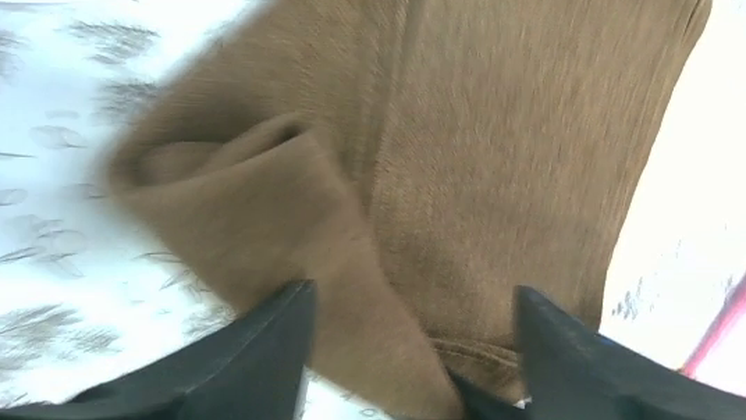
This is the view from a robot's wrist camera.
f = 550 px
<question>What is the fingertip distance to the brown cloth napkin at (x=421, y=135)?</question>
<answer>6.6 cm.</answer>
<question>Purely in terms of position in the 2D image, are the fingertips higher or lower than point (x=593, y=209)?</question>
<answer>Lower.</answer>
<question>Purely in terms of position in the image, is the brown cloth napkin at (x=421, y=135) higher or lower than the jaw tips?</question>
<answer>Higher.</answer>
